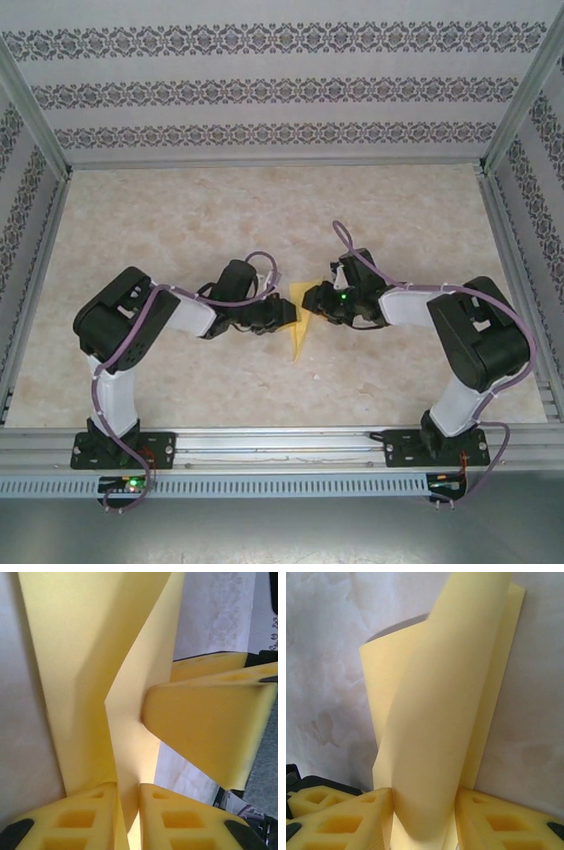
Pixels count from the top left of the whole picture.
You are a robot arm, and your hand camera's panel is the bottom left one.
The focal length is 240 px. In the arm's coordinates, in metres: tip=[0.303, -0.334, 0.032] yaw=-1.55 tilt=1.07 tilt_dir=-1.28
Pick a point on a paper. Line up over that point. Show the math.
Paper: pixel (81, 649)
Spot straight below the gripper: (128, 795)
Gap right in the picture ≈ -0.011 m
Gap up in the picture ≈ 0.055 m
Picture right, in the arm's axes = (cos(yaw), sin(yaw)) = (cos(-1.55), sin(-1.55)) = (0.021, -1.000)
Picture up, in the arm's axes = (-sin(yaw), cos(yaw)) = (1.000, 0.021)
Move = gap right · picture right + gap up · picture up = -0.011 · (0.021, -1.000) + 0.055 · (1.000, 0.021) = (0.055, 0.012) m
Target = tip + move = (0.303, -0.334) + (0.055, 0.012) = (0.358, -0.322) m
Distance to move = √(0.055² + 0.012²) = 0.056 m
Lined up already (within 0.02 m)? 0.056 ≥ 0.02, so no
